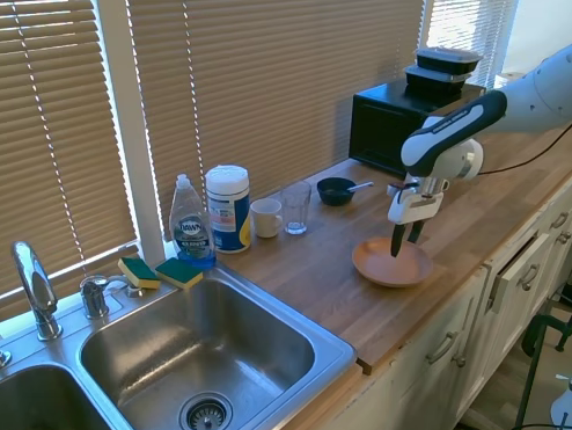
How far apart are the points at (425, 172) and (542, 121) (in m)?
0.233
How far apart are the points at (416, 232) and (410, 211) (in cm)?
12.1
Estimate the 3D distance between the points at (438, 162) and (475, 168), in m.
0.096
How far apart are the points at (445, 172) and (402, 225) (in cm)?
18.2
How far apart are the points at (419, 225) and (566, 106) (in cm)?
49.1
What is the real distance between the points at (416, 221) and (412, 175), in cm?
23.8
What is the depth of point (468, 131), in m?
0.853
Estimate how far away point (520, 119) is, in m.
0.800
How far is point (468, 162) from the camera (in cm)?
97.2
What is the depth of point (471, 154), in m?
0.971
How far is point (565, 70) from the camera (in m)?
0.718
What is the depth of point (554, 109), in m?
0.756
